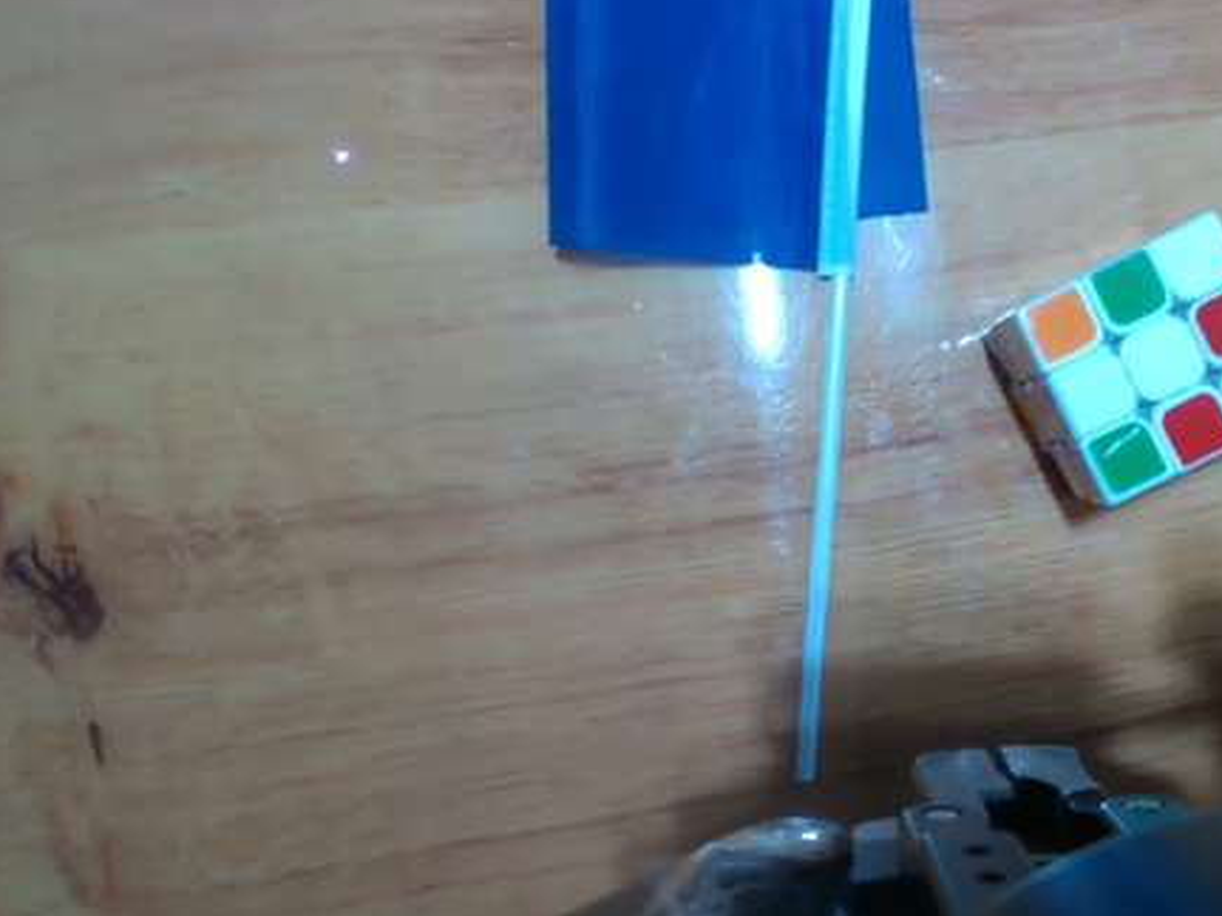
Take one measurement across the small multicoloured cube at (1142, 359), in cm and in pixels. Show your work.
Real span ≈ 5.4 cm
Edges: (1098, 271), (1195, 466)
Span in the image = √((1195 − 1098)² + (466 − 271)²) = 218 px
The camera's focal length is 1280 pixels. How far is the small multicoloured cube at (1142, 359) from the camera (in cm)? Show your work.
Distance = focal length × real span / span in the image = 1280 × 5.4 / 218 = 31.7 cm
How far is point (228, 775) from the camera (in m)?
0.384
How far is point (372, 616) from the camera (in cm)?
38.1
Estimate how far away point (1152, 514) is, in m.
0.375
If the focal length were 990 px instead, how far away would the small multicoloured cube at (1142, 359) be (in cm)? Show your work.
Distance = focal length × real span / span in the image = 990 × 5.4 / 218 = 24.5 cm
